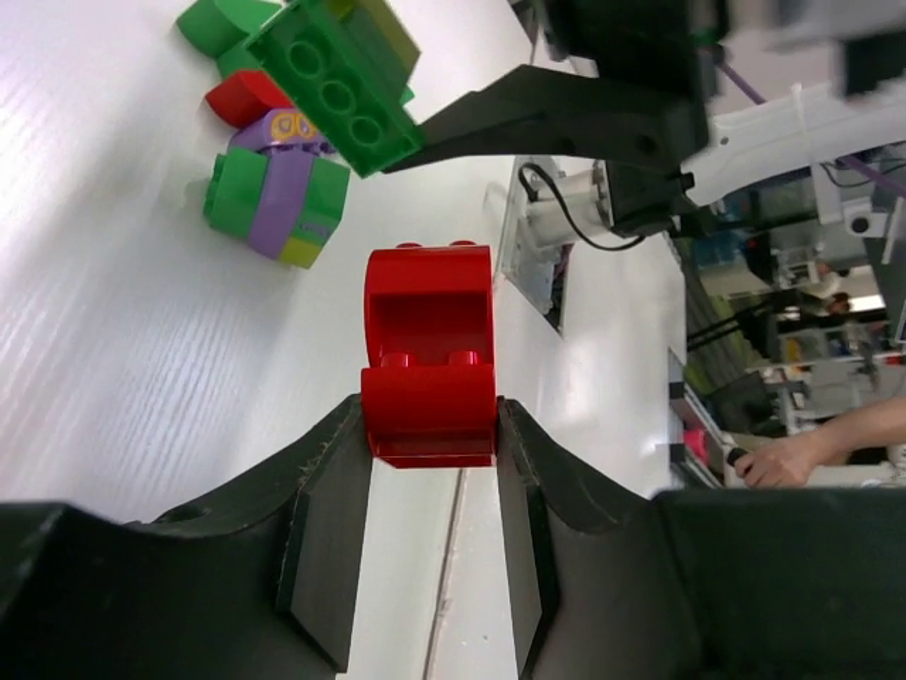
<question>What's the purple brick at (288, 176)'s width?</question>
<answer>Probably around 0.8 inches.</answer>
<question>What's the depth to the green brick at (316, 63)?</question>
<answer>7.5 inches.</answer>
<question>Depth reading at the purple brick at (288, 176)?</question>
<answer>Approximately 10.6 inches.</answer>
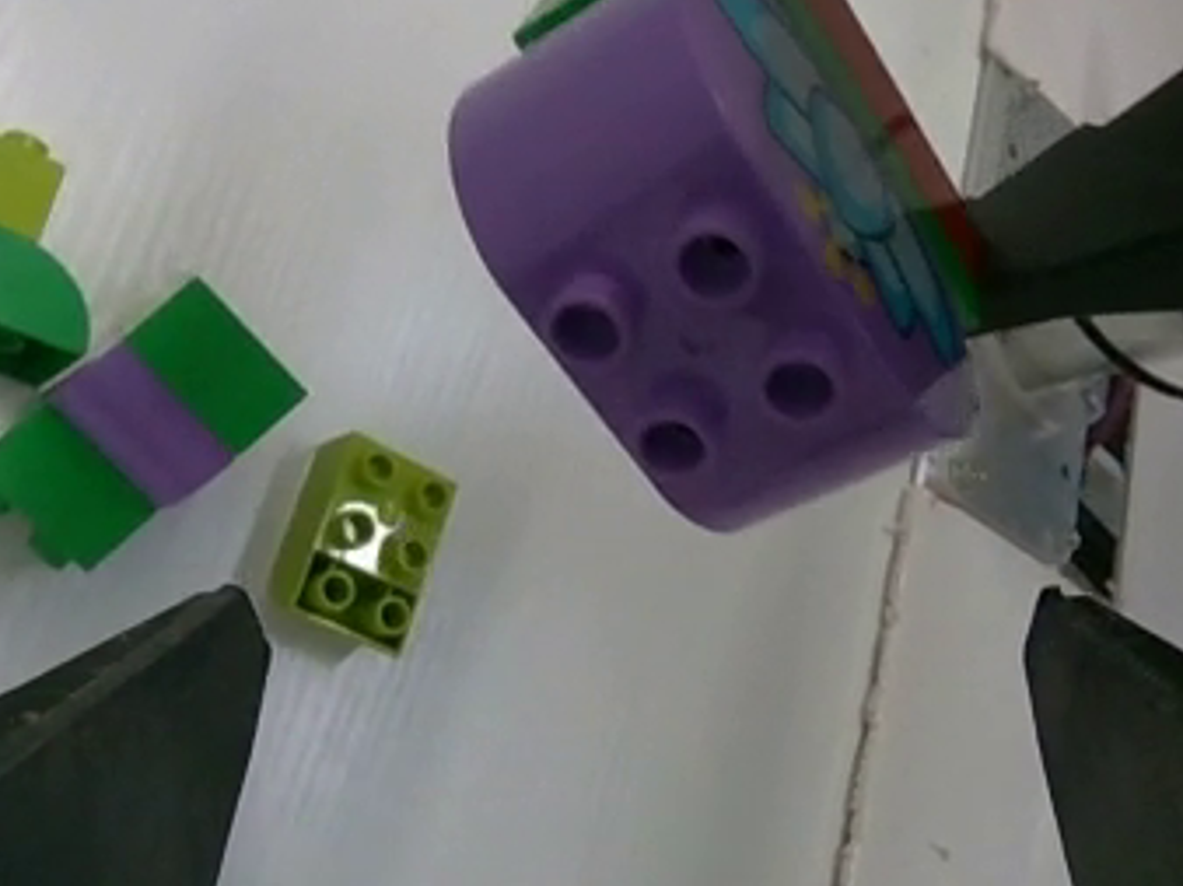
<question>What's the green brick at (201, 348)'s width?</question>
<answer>Probably around 0.7 inches.</answer>
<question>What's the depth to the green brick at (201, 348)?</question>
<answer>10.5 inches.</answer>
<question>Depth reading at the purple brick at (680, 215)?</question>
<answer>Approximately 5.4 inches.</answer>
